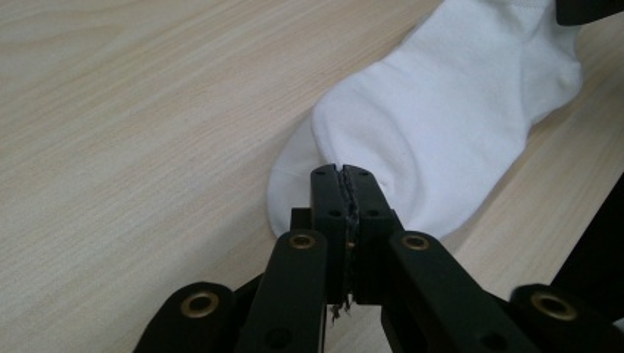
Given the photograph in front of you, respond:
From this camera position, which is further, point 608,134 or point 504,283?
point 608,134

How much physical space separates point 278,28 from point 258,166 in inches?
3.59

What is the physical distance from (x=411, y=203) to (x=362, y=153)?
2.6 centimetres

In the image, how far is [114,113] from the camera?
5.85 inches

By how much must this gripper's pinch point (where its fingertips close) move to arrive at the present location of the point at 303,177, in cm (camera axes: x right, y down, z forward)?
(-1.3, -0.7, 2.3)

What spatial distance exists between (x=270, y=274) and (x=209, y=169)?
0.095 m

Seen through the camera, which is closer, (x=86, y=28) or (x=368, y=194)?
(x=368, y=194)

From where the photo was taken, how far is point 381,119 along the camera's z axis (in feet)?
0.414

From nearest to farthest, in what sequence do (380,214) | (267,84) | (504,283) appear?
(380,214), (504,283), (267,84)

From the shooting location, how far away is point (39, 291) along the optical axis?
11.6 cm

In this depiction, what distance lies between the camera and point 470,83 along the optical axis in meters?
0.162

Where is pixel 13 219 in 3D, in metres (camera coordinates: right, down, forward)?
(-0.116, 0.017, 0.124)

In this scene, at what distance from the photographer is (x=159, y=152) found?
0.145 metres

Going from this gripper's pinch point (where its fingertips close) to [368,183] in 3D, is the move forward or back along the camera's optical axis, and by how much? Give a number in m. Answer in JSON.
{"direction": "back", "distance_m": 0.021}

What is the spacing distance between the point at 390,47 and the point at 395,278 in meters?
0.168

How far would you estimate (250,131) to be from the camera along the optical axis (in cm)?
15.7

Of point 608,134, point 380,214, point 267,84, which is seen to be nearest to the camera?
point 380,214

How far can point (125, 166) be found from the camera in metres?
0.139

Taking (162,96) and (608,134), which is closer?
(162,96)

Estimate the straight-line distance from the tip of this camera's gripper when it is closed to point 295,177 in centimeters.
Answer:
3.1

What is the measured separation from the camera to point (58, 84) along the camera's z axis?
5.91 inches

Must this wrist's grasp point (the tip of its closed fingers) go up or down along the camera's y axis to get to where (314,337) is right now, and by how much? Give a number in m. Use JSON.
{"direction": "down", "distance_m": 0.016}

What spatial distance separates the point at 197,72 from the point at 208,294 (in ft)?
0.447

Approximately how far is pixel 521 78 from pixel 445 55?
0.136ft

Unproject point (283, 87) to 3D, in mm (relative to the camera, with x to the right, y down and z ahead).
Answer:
(-15, -48, 171)

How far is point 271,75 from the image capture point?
0.566 ft

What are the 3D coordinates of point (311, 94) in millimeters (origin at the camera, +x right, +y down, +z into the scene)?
(-1, -44, 172)
